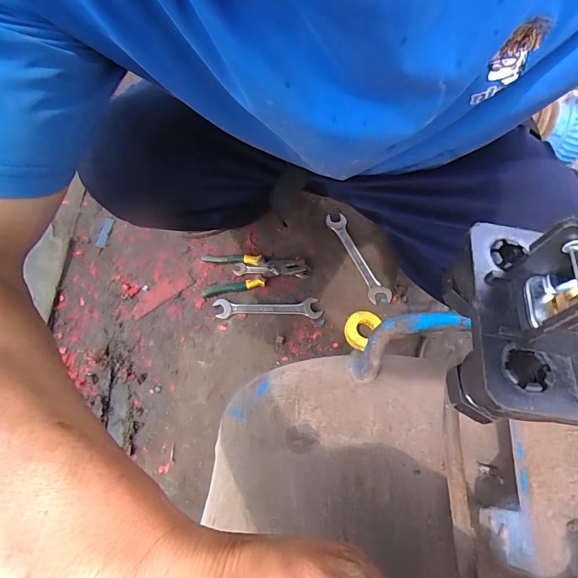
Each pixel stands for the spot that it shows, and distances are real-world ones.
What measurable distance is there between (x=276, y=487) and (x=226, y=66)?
26.0cm

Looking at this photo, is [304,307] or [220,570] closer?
[220,570]

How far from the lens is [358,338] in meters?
0.66

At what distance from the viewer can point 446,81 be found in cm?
22.2

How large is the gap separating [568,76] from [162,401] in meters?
0.62

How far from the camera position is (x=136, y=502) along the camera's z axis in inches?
5.00

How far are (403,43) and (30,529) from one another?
10.27 inches

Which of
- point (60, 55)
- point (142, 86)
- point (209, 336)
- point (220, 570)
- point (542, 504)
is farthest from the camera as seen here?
point (209, 336)

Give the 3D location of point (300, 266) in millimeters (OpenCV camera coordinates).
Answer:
(23, -43, 709)

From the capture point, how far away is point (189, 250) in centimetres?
71.2

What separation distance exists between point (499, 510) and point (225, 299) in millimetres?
554

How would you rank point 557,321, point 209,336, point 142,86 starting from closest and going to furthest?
1. point 557,321
2. point 142,86
3. point 209,336

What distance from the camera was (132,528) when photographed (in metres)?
0.12

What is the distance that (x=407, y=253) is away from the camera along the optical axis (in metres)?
0.62

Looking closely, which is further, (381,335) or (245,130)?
(245,130)

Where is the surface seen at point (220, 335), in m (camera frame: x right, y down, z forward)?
(-0.119, 0.081, 0.644)

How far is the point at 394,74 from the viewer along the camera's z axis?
0.21m

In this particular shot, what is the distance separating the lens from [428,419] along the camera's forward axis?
0.22 m

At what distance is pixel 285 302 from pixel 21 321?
51.5 centimetres

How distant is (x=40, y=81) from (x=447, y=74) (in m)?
0.23

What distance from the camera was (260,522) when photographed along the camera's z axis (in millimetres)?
223

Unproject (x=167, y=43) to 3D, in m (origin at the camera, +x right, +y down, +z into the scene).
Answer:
(-0.073, -0.148, 0.222)

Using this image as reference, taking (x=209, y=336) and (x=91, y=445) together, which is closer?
(x=91, y=445)
